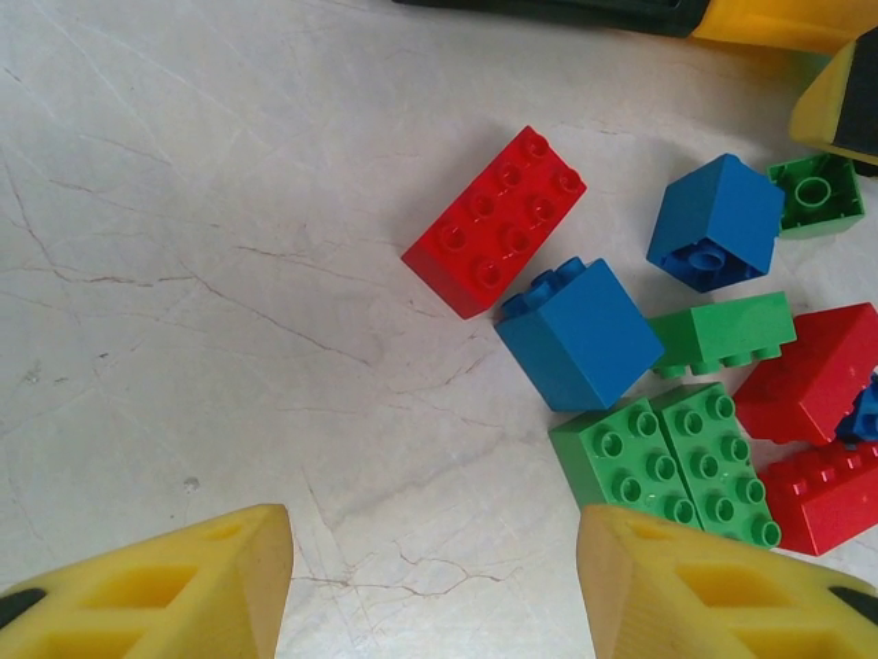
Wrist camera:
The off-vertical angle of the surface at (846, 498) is 88°.
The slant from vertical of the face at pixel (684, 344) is 0°.
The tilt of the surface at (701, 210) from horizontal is 90°.
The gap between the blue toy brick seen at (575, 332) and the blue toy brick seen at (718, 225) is 4.4 cm.
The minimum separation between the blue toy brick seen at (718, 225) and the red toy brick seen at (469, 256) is 4.6 cm.
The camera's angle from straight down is 23°.
